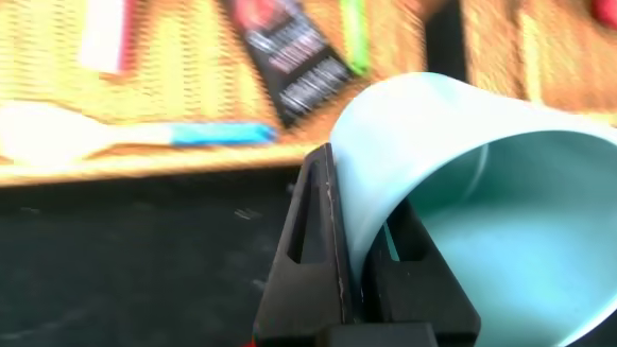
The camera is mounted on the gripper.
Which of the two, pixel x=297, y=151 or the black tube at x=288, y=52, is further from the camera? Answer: The black tube at x=288, y=52.
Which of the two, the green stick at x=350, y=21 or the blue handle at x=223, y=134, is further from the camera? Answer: The green stick.
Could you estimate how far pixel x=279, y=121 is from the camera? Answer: ~27.0 centimetres.
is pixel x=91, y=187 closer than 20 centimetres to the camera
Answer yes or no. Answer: No.
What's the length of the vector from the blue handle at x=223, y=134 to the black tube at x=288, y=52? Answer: ~7.7 centimetres.
